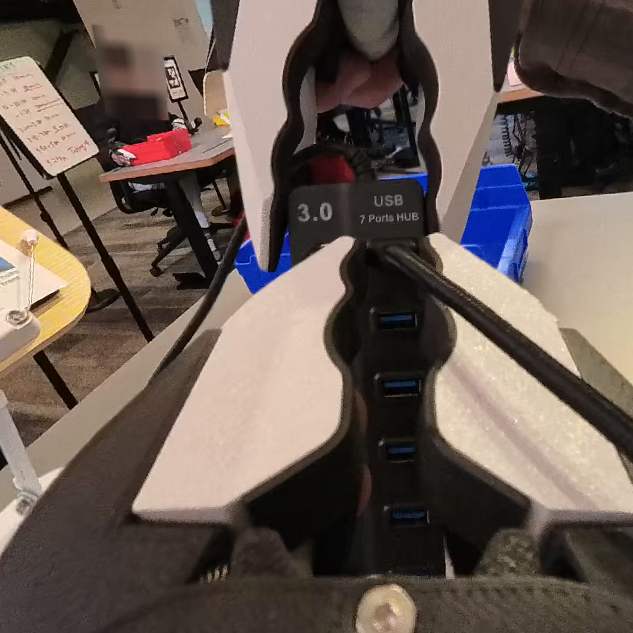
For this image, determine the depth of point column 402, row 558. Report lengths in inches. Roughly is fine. Roughly 6 inches.
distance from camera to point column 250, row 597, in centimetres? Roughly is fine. I'd say 5 centimetres.
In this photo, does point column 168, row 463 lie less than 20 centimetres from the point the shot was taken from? Yes
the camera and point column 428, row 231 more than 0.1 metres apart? Yes
